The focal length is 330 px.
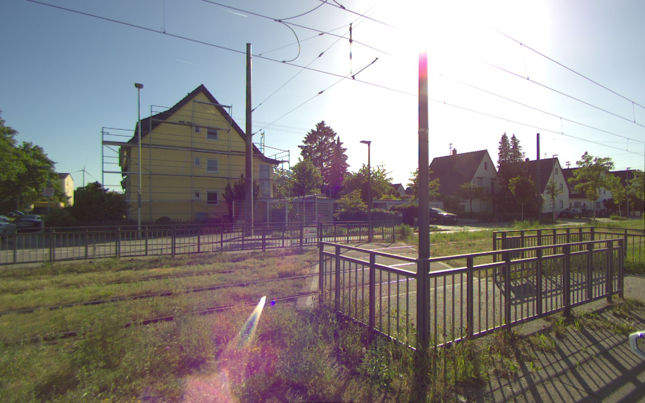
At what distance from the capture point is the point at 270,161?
3166 cm

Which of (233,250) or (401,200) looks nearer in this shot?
(233,250)

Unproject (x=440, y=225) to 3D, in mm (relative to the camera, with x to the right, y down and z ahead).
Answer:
(10517, 1846, 30115)

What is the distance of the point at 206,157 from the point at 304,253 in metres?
20.7

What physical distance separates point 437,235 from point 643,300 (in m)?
10.7

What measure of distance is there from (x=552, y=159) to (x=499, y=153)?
690 inches

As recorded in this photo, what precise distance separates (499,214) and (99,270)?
40964 millimetres

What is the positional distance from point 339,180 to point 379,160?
38.6ft

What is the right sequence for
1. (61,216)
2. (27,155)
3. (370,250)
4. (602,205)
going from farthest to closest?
(602,205) > (27,155) > (61,216) > (370,250)

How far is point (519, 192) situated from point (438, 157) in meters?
17.9

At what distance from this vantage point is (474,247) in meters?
11.9

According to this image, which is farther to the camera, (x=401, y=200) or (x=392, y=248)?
(x=401, y=200)

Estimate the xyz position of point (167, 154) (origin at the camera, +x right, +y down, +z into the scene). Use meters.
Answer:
(-12.92, -3.87, 27.13)

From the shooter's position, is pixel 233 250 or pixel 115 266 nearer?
pixel 115 266

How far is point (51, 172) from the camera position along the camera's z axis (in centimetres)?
4797

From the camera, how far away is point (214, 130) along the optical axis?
31.8 m

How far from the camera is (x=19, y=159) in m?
44.1

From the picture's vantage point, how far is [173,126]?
2737 centimetres

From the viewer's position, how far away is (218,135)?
29361mm

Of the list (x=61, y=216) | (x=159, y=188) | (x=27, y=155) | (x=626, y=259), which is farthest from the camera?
(x=27, y=155)

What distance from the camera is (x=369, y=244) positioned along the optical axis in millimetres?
13529

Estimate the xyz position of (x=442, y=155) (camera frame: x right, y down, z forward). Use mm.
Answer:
(18433, -7317, 51723)

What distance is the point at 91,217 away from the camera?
19.3 m
